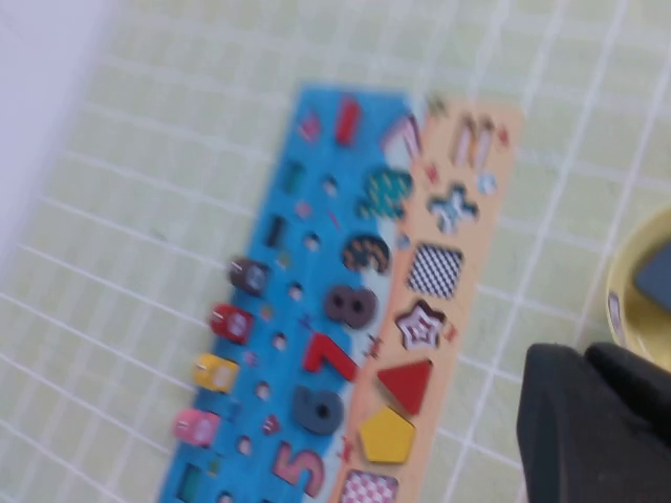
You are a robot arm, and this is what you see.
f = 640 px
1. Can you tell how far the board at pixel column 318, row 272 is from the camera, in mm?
It's 474 mm away.
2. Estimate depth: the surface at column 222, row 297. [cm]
Maybe 51.0 cm.
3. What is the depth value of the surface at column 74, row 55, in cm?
63.0 cm, roughly.
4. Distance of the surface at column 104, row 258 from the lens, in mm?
576 mm from the camera.
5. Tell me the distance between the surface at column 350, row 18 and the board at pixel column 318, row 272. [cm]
I'd say 22.8 cm.
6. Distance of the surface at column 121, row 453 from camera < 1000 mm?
Yes
